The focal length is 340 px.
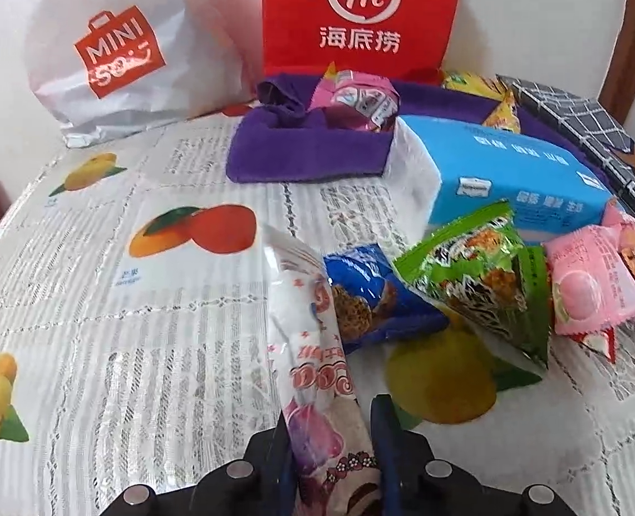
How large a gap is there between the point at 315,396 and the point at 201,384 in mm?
65

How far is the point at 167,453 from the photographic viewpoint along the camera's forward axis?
10.5 centimetres

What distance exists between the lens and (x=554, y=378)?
0.422ft

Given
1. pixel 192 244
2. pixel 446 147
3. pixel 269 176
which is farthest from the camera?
pixel 269 176

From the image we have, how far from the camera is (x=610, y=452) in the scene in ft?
0.315

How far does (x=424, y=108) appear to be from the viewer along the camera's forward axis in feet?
1.285

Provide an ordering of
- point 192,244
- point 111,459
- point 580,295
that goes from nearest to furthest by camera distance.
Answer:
1. point 111,459
2. point 580,295
3. point 192,244

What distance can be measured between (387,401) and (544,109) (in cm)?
45.2

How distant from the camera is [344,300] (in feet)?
0.426

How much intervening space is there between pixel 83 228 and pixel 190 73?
0.215m

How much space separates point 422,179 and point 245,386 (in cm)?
13.6

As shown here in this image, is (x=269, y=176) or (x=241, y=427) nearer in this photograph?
(x=241, y=427)

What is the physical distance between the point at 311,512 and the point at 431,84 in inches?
18.43

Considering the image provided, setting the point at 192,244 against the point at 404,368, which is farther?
the point at 192,244

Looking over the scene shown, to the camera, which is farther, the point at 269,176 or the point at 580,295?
the point at 269,176

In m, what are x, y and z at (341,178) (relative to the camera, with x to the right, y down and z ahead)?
(0.017, -0.060, 0.251)

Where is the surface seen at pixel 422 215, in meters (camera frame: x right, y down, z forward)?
(0.056, -0.025, 0.180)

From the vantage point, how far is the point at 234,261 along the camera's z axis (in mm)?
184

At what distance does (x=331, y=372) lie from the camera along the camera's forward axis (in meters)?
0.092

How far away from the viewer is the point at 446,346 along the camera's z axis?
0.475 feet

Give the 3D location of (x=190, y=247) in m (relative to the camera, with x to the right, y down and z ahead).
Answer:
(-0.075, -0.008, 0.192)

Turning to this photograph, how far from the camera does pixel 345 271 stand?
136 millimetres

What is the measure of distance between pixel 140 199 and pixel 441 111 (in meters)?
0.357
